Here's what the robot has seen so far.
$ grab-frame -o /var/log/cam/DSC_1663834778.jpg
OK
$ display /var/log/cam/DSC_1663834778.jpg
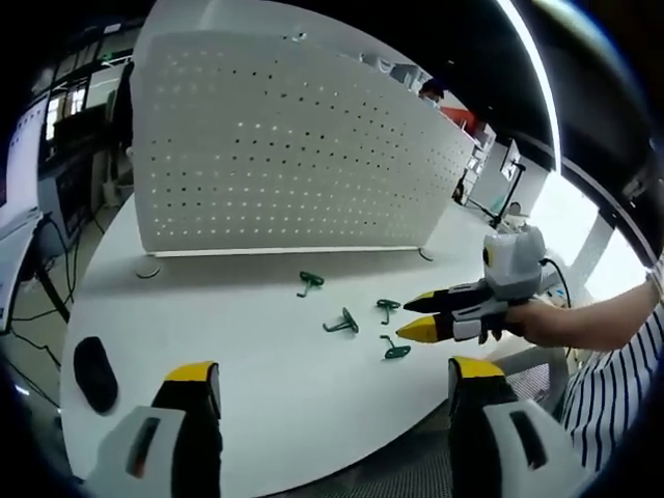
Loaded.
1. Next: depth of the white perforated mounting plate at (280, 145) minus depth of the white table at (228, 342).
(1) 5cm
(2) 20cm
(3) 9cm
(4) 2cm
(1)
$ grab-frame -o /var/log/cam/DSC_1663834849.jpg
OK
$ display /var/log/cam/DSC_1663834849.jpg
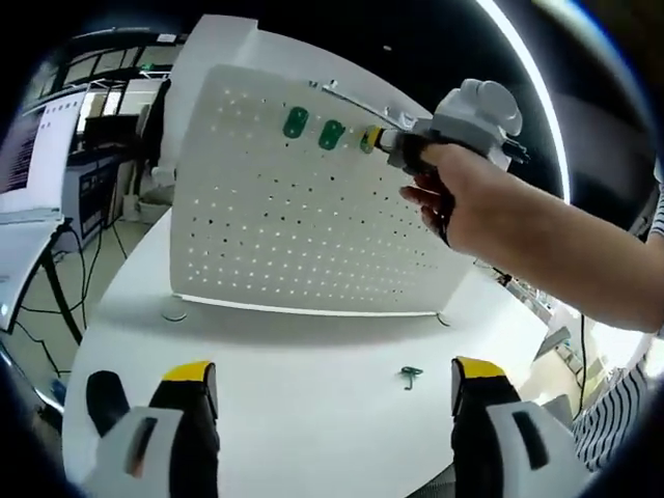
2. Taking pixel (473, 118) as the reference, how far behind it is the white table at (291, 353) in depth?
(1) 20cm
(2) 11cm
(1)
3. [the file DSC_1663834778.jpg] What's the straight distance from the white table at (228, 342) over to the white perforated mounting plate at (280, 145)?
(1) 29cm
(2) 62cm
(1)
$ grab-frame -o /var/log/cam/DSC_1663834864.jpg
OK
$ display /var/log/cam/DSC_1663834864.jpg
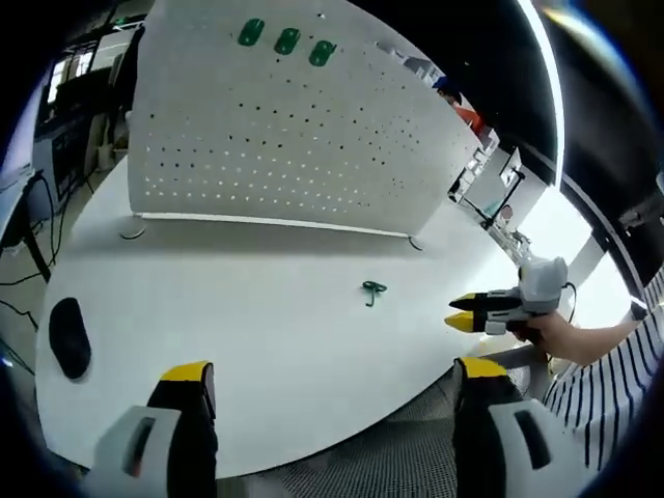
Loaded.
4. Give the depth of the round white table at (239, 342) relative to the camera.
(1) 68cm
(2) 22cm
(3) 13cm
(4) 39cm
(2)
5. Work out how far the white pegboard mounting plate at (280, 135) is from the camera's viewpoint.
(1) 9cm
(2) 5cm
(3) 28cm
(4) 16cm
(3)
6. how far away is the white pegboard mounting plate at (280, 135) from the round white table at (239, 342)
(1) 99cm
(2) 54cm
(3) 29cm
(3)
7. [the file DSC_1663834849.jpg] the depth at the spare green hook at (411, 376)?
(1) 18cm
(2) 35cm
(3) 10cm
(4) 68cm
(2)
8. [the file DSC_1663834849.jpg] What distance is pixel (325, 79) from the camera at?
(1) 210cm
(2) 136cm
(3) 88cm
(1)
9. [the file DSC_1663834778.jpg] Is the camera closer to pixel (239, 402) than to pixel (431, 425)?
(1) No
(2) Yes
(2)
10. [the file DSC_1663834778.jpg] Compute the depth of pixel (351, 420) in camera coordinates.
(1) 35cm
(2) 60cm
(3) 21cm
(3)
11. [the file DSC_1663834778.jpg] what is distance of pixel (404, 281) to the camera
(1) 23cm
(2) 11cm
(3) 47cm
(3)
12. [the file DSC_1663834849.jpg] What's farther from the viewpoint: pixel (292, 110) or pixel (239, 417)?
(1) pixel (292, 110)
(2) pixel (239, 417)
(1)
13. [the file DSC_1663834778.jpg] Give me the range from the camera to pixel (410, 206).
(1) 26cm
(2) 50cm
(2)
